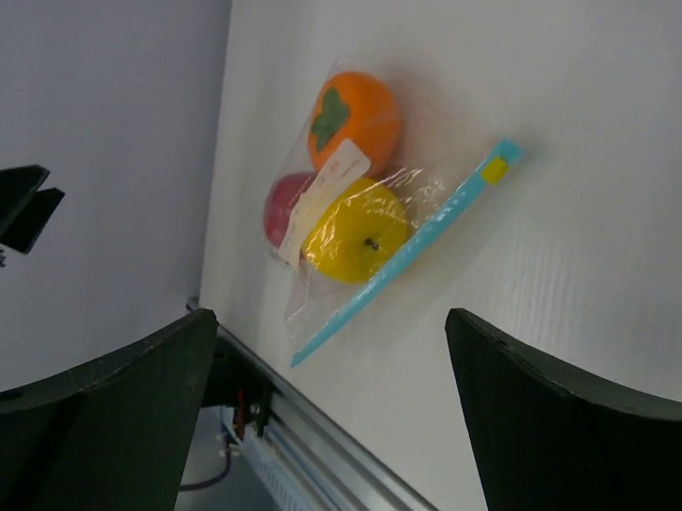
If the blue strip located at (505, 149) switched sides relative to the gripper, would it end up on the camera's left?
yes
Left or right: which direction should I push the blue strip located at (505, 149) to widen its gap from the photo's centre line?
right
